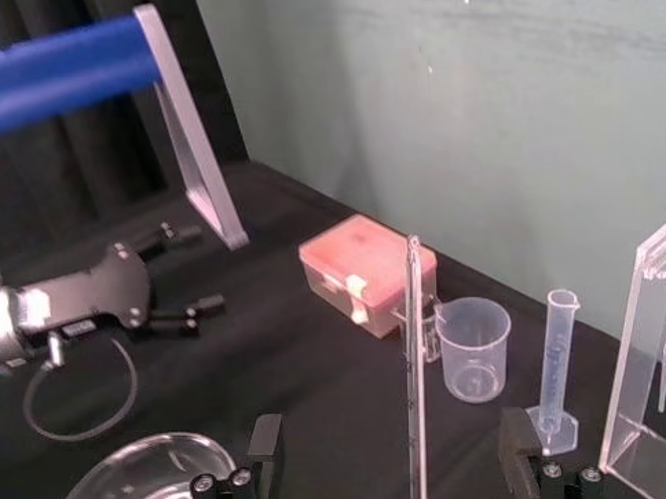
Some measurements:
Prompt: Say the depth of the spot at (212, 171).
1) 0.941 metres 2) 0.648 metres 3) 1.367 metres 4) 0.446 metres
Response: 2) 0.648 metres

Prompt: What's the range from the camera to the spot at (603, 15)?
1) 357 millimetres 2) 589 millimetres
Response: 2) 589 millimetres

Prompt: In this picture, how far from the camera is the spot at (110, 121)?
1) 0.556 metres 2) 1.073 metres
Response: 2) 1.073 metres

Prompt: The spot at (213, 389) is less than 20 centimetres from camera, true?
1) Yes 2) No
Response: 2) No

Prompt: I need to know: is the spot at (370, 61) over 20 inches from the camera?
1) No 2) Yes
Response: 2) Yes

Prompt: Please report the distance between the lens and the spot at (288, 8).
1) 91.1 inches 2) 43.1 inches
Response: 2) 43.1 inches

